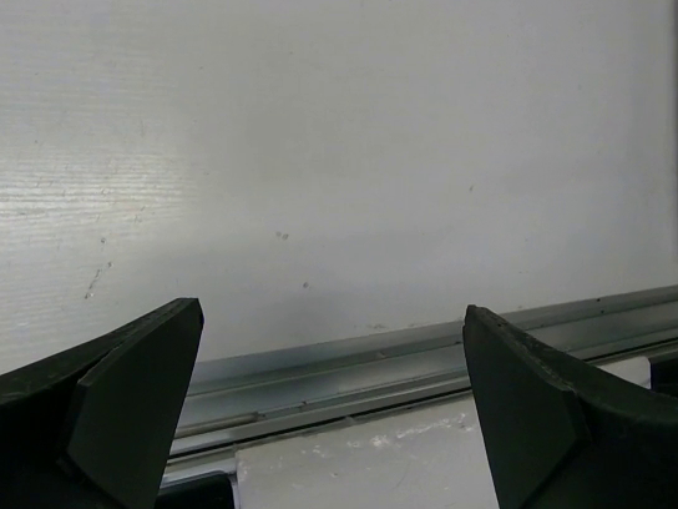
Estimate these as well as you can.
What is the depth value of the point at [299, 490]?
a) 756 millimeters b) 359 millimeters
b)
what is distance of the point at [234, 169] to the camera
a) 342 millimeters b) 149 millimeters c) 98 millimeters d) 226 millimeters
a)
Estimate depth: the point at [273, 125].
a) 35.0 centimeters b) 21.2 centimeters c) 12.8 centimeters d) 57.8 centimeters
a)
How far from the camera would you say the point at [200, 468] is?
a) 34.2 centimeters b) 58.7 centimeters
a)
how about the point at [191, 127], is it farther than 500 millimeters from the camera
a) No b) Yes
a)
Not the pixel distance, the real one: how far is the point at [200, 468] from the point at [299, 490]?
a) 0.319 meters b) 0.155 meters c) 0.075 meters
c)
